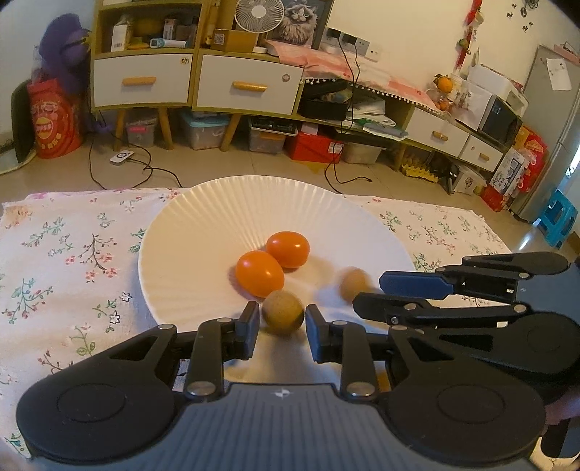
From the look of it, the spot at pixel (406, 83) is 998 millimetres from the camera.
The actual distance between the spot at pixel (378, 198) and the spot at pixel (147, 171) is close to 777 millimetres.
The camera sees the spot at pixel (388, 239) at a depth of 233 millimetres.
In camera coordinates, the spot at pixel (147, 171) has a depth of 821 millimetres.
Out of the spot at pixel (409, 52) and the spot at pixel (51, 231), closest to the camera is the spot at pixel (51, 231).
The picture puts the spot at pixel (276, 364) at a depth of 142 millimetres.
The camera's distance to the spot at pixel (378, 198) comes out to 365 millimetres.
